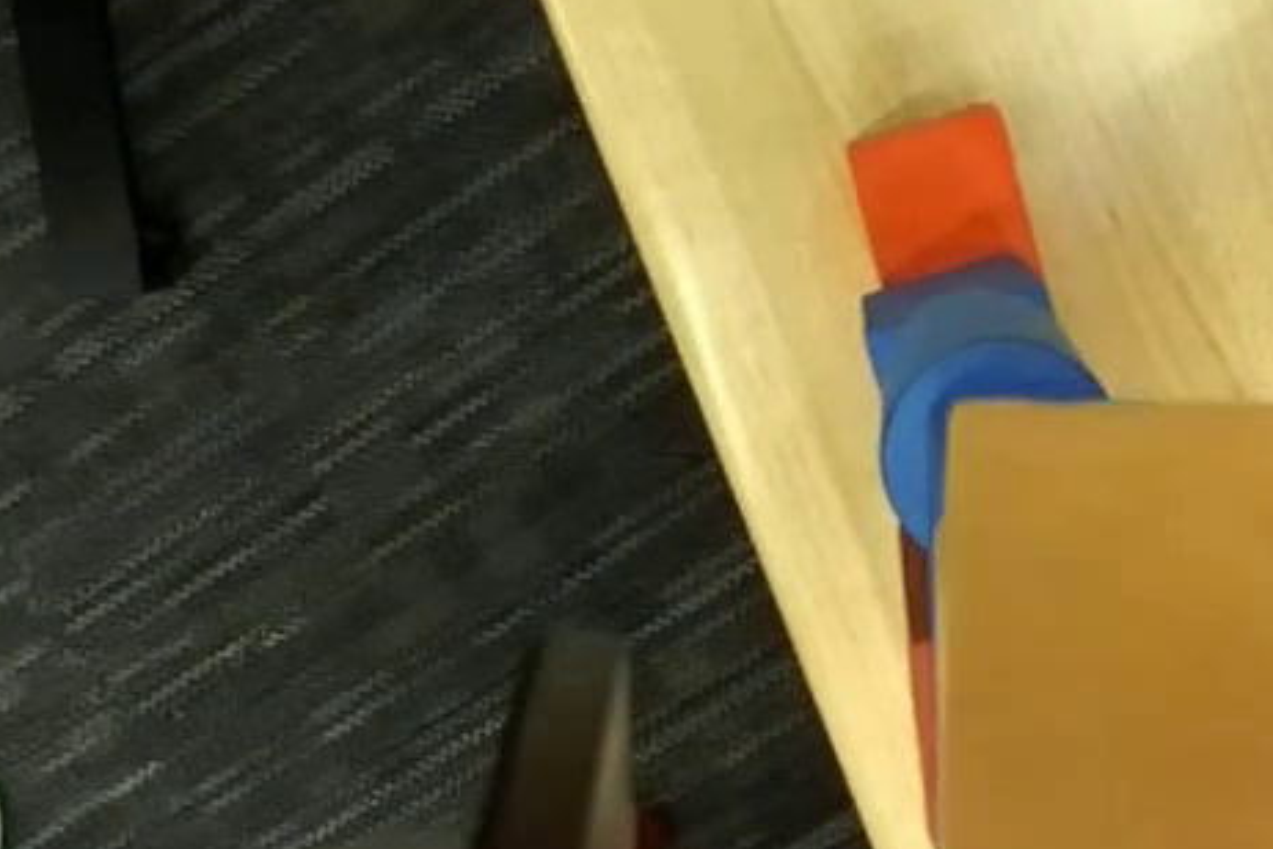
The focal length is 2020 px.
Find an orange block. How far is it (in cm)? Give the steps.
Location: (929, 172)
Opposite edges: (866, 226), (1018, 187)
Apparent size = sqrt((1018 - 866)**2 + (226 - 187)**2) = 157 px
Real size ~ 3.6 cm
Distance from the camera = focal length * real size / apparent size = 2020 * 3.6 / 157 = 46.3 cm
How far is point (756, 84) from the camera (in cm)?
49.4
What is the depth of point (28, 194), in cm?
145.0
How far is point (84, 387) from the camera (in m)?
1.477
